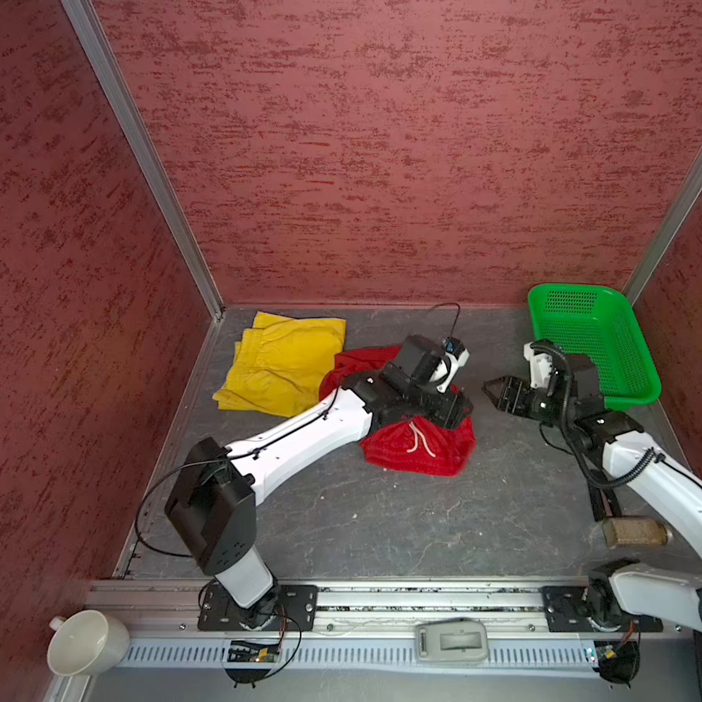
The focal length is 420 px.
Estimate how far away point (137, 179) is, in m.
0.91
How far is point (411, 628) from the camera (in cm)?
74.5
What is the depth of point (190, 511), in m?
0.47
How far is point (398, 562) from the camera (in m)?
0.81
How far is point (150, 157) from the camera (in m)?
0.91
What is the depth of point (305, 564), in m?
0.80
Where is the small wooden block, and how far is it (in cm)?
(618, 531), 80.0 cm
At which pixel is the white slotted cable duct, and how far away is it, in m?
(533, 650), 0.721 m
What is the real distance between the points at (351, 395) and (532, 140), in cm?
68.2
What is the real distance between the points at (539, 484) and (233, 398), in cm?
72.8
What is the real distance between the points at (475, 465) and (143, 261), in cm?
85.5
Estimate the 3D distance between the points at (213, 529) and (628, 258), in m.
1.15
